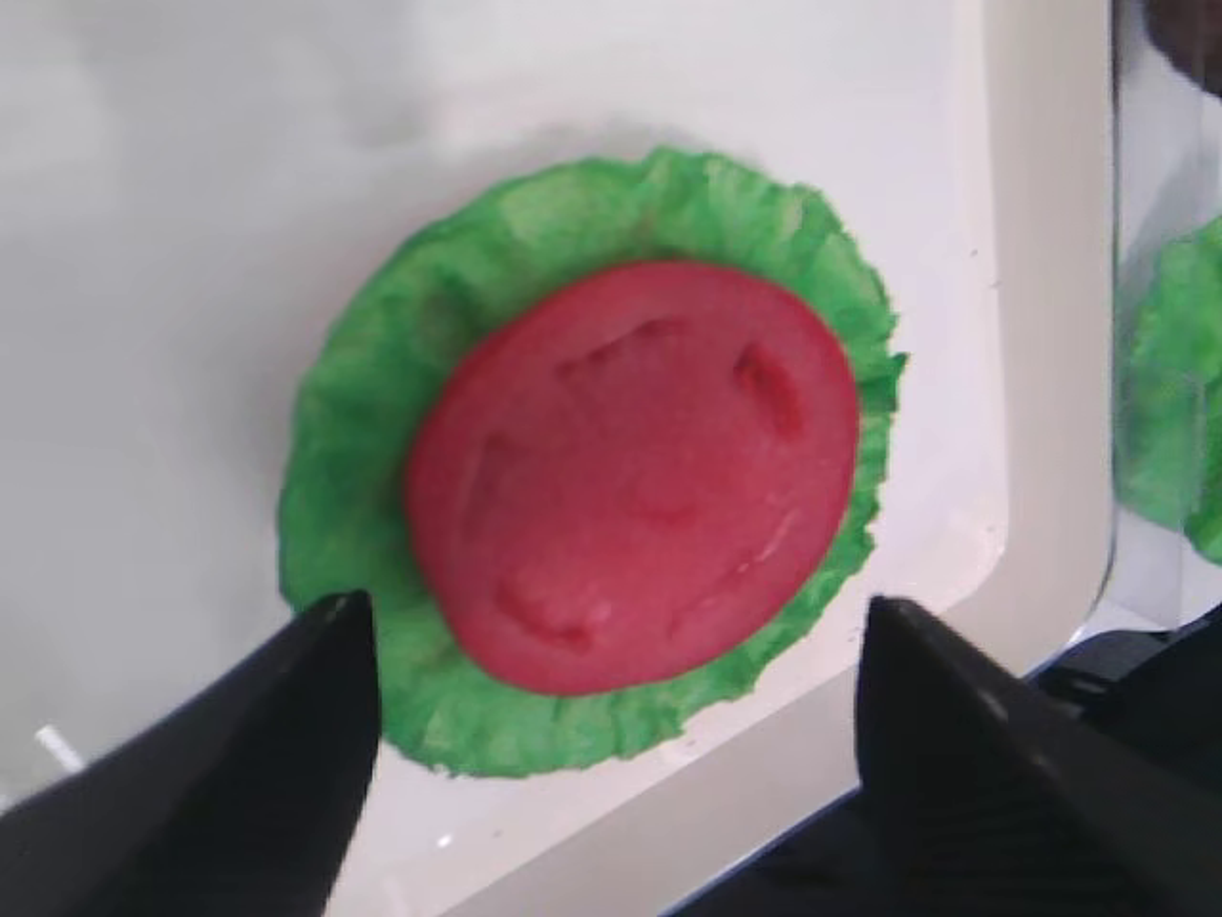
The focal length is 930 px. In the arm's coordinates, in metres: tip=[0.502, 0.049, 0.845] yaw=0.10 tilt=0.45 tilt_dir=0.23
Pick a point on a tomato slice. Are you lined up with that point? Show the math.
Tomato slice: pixel (631, 469)
Where the gripper would land: (533, 538)
Gap right in the image ≈ 0.017 m
Gap up in the image ≈ 0.009 m
Image right, in the arm's axes = (cos(yaw), sin(yaw)) = (cos(0.10), sin(0.10)) = (0.995, 0.100)
Image up, in the arm's axes = (-sin(yaw), cos(yaw)) = (-0.100, 0.995)
Move = gap right * image right + gap up * image up = 0.017 * (0.995, 0.100) + 0.009 * (-0.100, 0.995) = (0.016, 0.011) m
Target = tip + move = (0.502, 0.049) + (0.016, 0.011) = (0.518, 0.060) m
Distance to move = sqrt(0.016^2 + 0.011^2) = 0.019 m
Lined up (within 0.02 m)? 0.019 < 0.02, so yes
